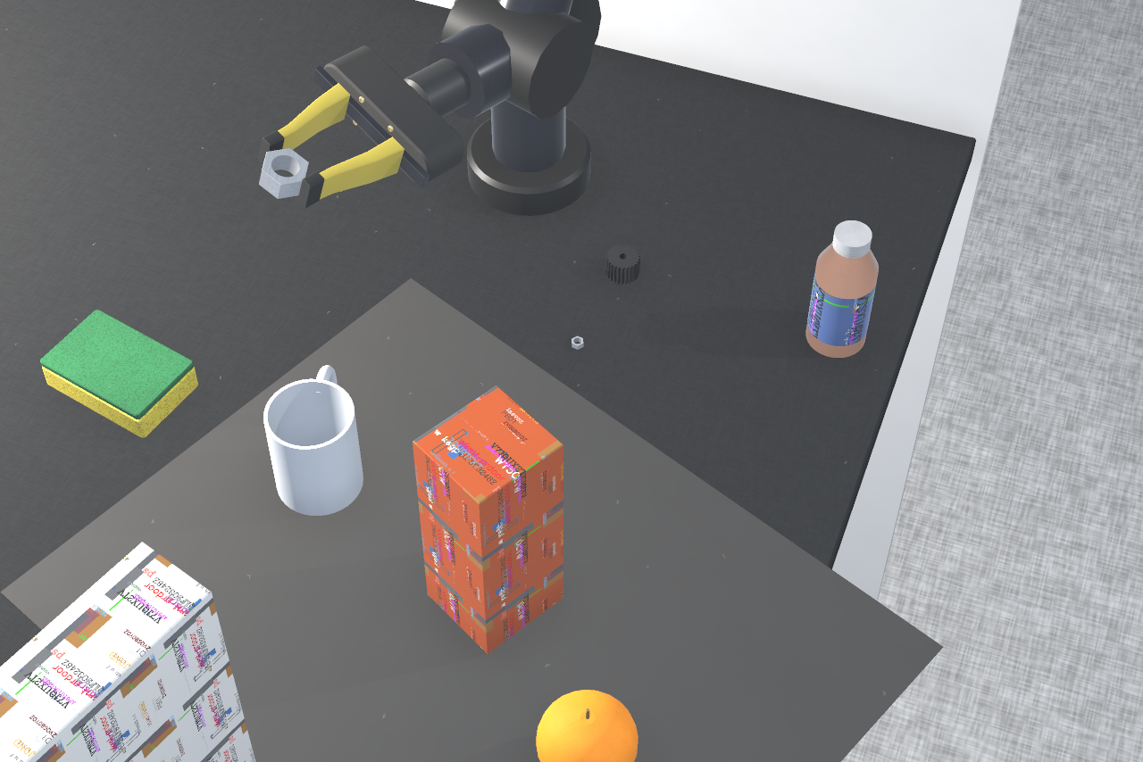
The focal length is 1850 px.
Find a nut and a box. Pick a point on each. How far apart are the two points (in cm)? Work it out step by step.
Nut: pixel (287, 163), depth ≈ 138.3 cm
Box: pixel (491, 517), depth ≈ 124.0 cm
Difference in the image plane ≈ 30.0 cm
Depth difference = 138.3 - 124.0 = 14.3 cm
Distance = sqrt(difference in the image plane^2 + depth difference^2) = sqrt(30.0^2 + 14.3^2) = 33.2 cm
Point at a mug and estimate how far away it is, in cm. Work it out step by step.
Location: (311, 423)
Edges: (302, 380), (328, 514)
Apparent size = sqrt((328 - 302)^2 + (514 - 380)^2) = 136 px
True size ≈ 10.7 cm
Depth = focal length * true size / apparent size = 1850 * 10.7 / 136 = 145.6 cm
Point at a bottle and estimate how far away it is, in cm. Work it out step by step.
Location: (843, 292)
Edges: (813, 283), (873, 294)
Apparent size = sqrt((873 - 813)^2 + (294 - 283)^2) = 61 px
True size ≈ 4.9 cm
Depth = focal length * true size / apparent size = 1850 * 4.9 / 61 = 148.6 cm
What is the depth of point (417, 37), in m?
1.81
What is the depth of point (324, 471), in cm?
140.1
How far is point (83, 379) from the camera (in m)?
1.49
